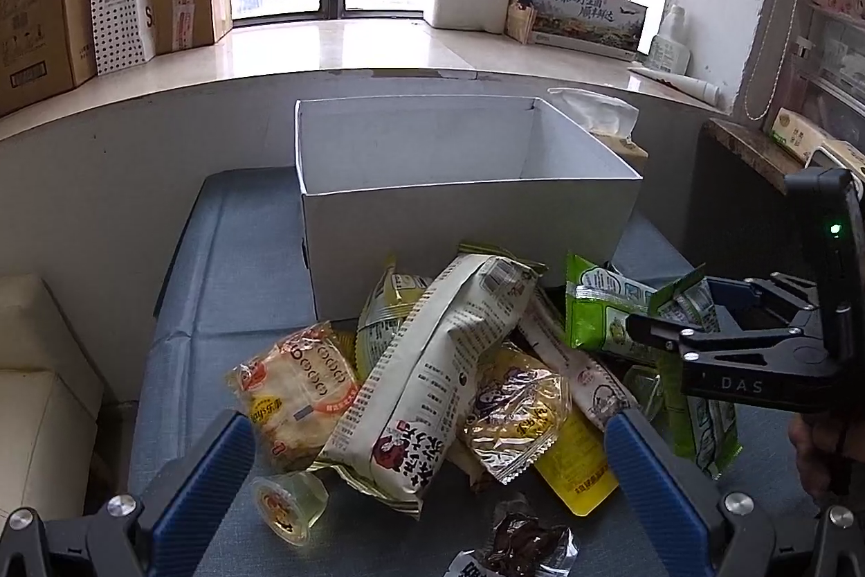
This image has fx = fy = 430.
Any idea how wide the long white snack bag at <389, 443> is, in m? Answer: A gripper closing on the long white snack bag at <389, 443> needs an opening of about 0.056 meters.
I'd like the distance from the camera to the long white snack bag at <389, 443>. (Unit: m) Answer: The long white snack bag at <389, 443> is at a depth of 0.205 meters.
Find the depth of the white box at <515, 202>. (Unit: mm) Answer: The white box at <515, 202> appears at a camera distance of 315 millimeters.
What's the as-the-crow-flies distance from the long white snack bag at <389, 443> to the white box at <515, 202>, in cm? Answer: The distance separating the long white snack bag at <389, 443> and the white box at <515, 202> is roughly 20.0 centimeters.
